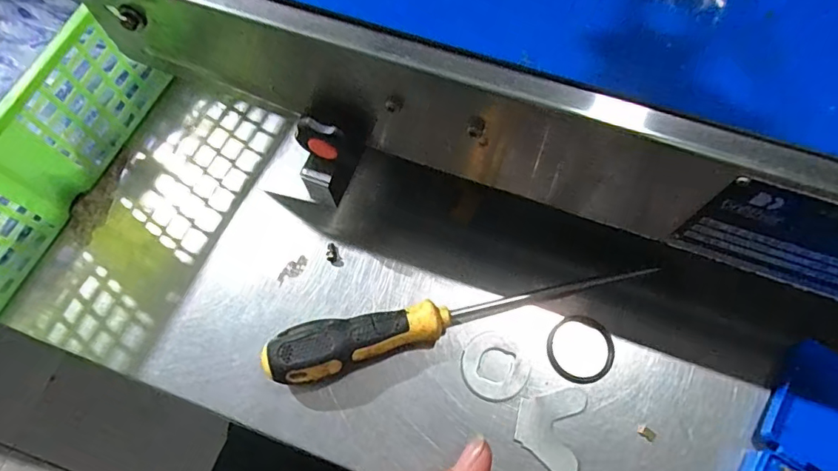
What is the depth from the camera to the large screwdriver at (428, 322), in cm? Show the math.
Edge pixels: (286, 383), (643, 269)
Actual span across the view ≈ 23.1 cm
Span in pixels = sqrt((643 - 286)^2 + (383 - 269)^2) = 375 px
Focal length ≈ 510 px
Distance from the camera = focal length * actual span / span in pixels = 510 * 23.1 / 375 = 31.4 cm
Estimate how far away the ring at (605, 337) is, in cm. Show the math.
Edge pixels: (580, 315), (580, 384)
Actual span across the view ≈ 4.3 cm
Span in pixels = 384 - 315 = 69 px
Distance from the camera = focal length * actual span / span in pixels = 510 * 4.3 / 69 = 31.8 cm
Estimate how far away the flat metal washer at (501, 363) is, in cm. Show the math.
Edge pixels: (495, 331), (495, 402)
Actual span across the view ≈ 4.4 cm
Span in pixels = 402 - 331 = 71 px
Distance from the camera = focal length * actual span / span in pixels = 510 * 4.4 / 71 = 31.6 cm
